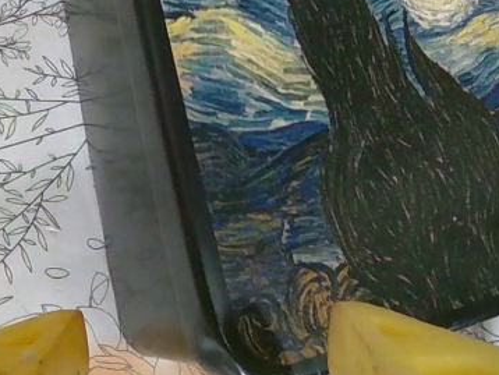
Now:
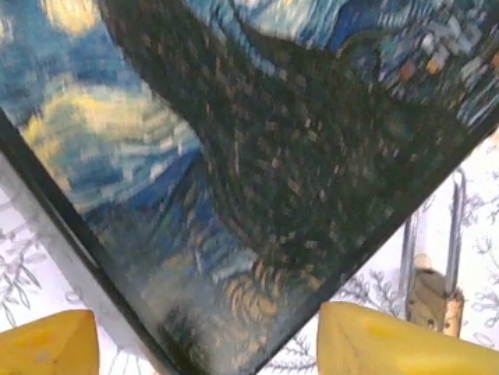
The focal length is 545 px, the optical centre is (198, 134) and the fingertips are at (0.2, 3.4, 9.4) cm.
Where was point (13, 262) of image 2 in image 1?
[33, 202]
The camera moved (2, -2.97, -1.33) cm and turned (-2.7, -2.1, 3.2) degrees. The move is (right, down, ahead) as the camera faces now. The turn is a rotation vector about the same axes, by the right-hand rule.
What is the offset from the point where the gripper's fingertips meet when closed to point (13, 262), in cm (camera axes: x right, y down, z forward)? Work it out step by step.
In image 1: (33, 202)
Lens distortion: small
With the camera's turn undone = (33, 202) rotated by (2.7, 2.1, -3.2) degrees = (59, 184)
Shift in y = 184 - 262 = -78 px
Pixels from centre = 184 - 134 = 50 px
Depth = (focal length * move down - pixels from centre * move ahead) / shift = (545 * (-2.97) - 50 * (-1.33)) / (-78) = (-1618.65 - (-66.5)) / (-78) = -1552.15 / (-78) = 19.9 cm
Right of the camera = (x - centre x) * depth / focal length = (13 - 198) * 19.9 / 545 = -6.8 cm
Down from the camera = (y - centre y) * depth / focal length = (262 - 134) * 19.9 / 545 = 4.7 cm
From the fingertips = (right, down, depth) - fingertips = (-6.8, 4.7, 19.9) - (0.2, 3.4, 9.4) = (-7.0, 1.3, 10.5) cm
Would the fingertips close on that exact spot? no
